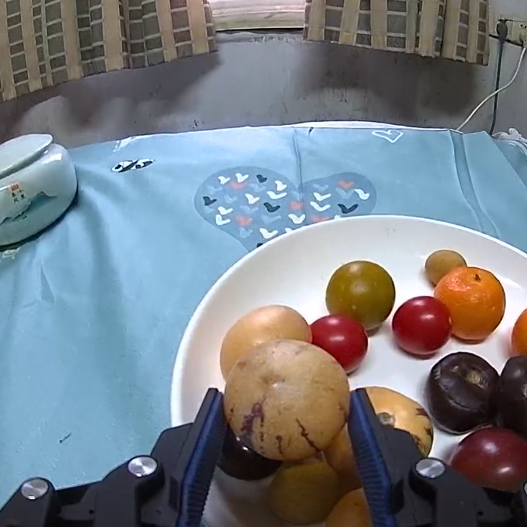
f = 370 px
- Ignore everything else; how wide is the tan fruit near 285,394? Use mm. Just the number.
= 39
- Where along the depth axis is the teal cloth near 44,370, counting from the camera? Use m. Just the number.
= 0.195
